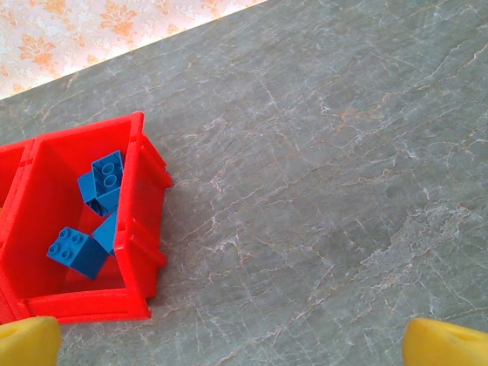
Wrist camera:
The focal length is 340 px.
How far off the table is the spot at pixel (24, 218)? 3in
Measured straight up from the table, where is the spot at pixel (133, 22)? 1in
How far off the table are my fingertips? 7in
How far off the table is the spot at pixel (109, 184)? 2in
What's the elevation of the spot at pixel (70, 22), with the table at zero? 2in
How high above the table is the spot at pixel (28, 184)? 3in
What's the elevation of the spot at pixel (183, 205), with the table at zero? 0in
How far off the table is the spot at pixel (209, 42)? 0in
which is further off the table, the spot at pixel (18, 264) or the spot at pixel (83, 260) The spot at pixel (18, 264)
